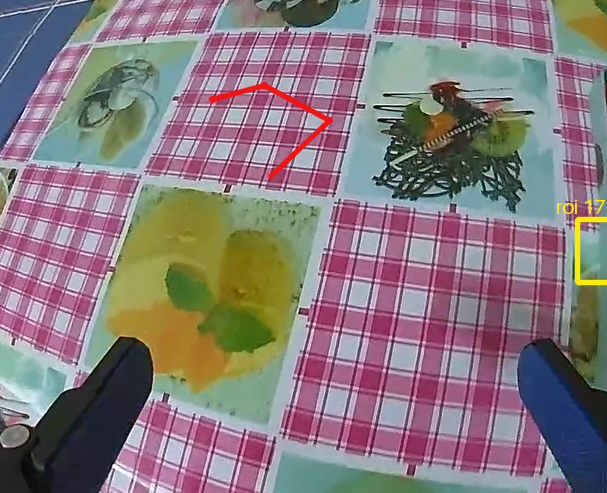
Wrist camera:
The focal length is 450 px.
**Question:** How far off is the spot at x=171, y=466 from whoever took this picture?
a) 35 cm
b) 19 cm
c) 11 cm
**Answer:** b

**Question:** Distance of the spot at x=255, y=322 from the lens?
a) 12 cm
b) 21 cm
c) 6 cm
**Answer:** b

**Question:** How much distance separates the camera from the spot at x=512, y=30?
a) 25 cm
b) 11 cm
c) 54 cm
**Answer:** a

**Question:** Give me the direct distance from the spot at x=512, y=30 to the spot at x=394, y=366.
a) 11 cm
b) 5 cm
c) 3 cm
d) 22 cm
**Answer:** d

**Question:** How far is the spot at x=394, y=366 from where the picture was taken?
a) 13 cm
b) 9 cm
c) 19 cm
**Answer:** c

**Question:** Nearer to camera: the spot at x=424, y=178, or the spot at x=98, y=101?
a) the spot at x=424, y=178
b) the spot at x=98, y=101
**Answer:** a

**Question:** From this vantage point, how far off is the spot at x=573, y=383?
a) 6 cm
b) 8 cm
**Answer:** b

